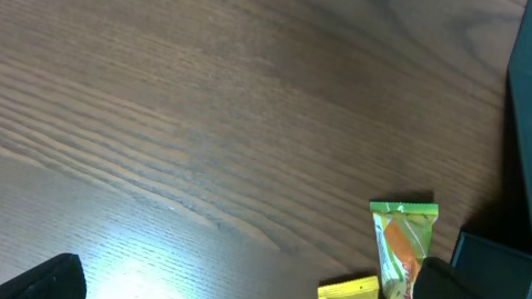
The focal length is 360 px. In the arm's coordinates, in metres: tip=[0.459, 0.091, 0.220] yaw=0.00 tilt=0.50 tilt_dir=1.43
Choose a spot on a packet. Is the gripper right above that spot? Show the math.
Packet: at (347, 298)
Where the gripper would land: (226, 195)
Gap right in the image ≈ 0.106 m
Gap up in the image ≈ -0.088 m
Image right, in the arm's axes = (cos(yaw), sin(yaw)) = (cos(0.00), sin(0.00)) = (1.000, 0.000)
Image up, in the arm's axes = (-sin(yaw), cos(yaw)) = (0.000, 1.000)
Move = gap right × image right + gap up × image up = 0.106 × (1.000, 0.000) + (-0.088) × (0.000, 1.000) = (0.106, -0.088) m
Goal = tip + move = (0.459, 0.091) + (0.106, -0.088) = (0.565, 0.003) m
Length of the move = √(0.106² + (-0.088)²) = 0.138 m
Lined up (within 0.02 m)? 0.138 ≥ 0.02, so no
